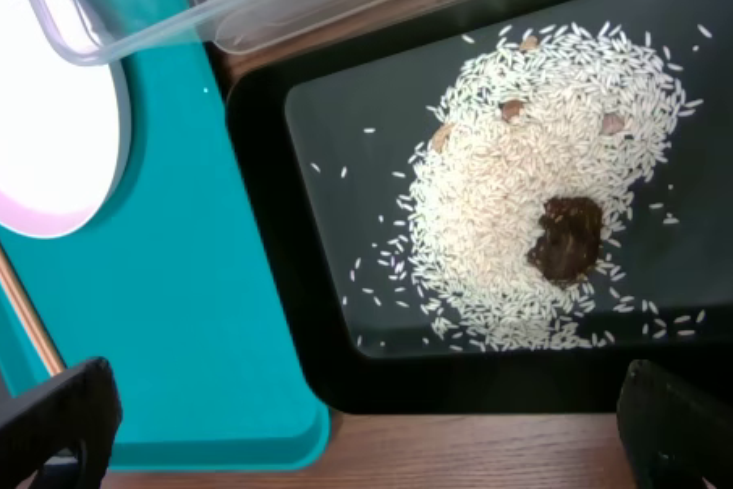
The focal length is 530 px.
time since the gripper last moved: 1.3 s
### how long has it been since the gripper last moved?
1.3 seconds

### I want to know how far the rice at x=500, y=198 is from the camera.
10.3 inches.

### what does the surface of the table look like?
it's brown with a streaky wood grain pattern.

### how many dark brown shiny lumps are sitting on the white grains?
there's one dark brown lump on the grains.

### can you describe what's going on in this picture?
a black tray holds a pile of rice with a dark brown lump and a few small brownish pieces in it. next to it is a teal tray with a round white item on it, plus a clear plastic container at the top and a thin brown stick at the left edge. it's all on a wooden-looking surface, with black gripper fingers showing in the bottom corners.

